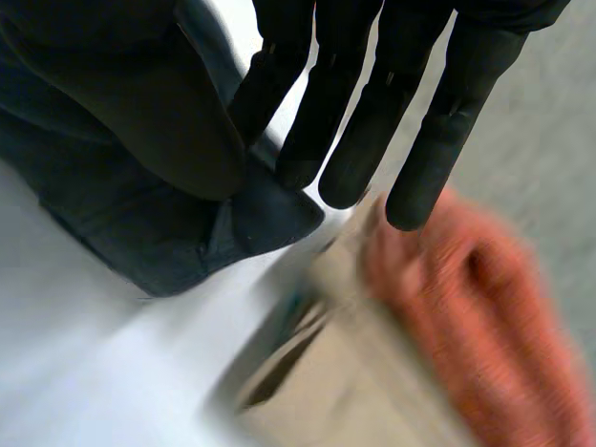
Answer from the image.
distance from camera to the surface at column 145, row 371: 7.6 inches.
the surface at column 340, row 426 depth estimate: 7.5 inches.
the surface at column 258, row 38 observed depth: 19.1 inches.
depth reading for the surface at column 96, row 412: 6.6 inches.
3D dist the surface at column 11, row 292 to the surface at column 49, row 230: 1.3 inches.
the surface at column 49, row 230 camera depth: 7.0 inches.
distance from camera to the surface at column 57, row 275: 6.8 inches.
